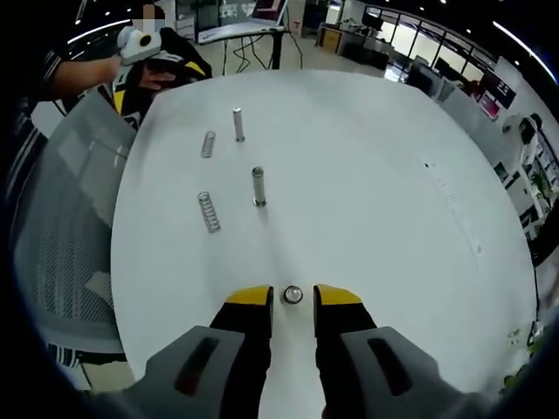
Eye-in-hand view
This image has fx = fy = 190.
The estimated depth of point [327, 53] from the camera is 333.0 cm.
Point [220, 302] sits 16.1 cm from the camera.
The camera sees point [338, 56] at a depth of 338.5 cm.
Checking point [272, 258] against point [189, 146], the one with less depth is point [272, 258].
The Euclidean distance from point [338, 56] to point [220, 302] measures 520.9 cm.
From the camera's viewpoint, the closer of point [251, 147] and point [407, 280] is point [407, 280].
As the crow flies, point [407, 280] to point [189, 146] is 38.6 cm.
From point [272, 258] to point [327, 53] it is 504.2 cm.
